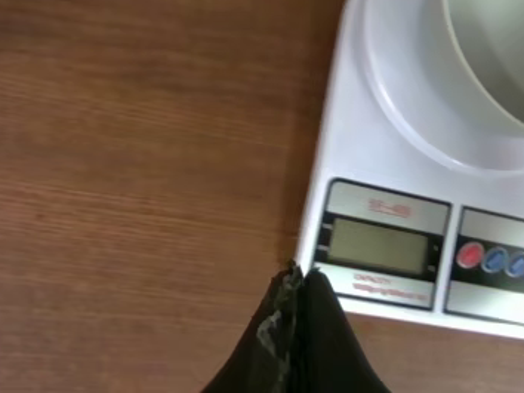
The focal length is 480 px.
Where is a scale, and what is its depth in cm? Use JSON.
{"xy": [443, 212], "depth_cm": 25.0}
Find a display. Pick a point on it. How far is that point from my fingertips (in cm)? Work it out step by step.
Where the fingertips would meet: at (304, 297), depth ≈ 9.5 cm
Display: at (370, 245), depth ≈ 23.9 cm
Forward = object depth - fingertip depth = 23.9 - 9.5 = 14.4 cm
Right of the fingertips ≈ 3.1 cm
Down from the fingertips ≈ 2.5 cm
Distance = sqrt(forward^2 + right^2 + down^2) = sqrt(14.4^2 + 3.1^2 + 2.5^2) = 14.9 cm
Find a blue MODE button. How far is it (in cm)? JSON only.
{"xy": [521, 261], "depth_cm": 25.8}
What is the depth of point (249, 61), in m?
0.260
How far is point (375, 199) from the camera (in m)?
0.241
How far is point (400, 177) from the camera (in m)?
0.246
